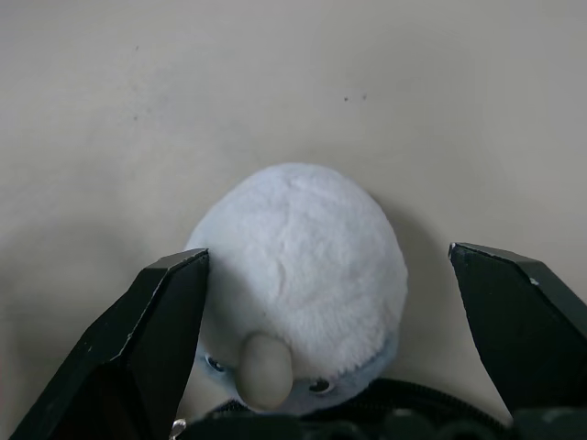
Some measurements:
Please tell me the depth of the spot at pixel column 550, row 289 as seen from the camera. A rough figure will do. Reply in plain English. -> It's about 7 centimetres away.
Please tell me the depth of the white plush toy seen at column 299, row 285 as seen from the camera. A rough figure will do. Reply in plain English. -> It's about 9 centimetres away.
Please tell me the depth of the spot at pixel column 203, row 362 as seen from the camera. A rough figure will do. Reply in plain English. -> It's about 9 centimetres away.
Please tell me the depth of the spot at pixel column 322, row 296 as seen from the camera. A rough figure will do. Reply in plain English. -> It's about 9 centimetres away.
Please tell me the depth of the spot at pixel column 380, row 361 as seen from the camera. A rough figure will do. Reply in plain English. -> It's about 10 centimetres away.
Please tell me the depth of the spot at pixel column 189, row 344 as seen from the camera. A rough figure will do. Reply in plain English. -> It's about 8 centimetres away.
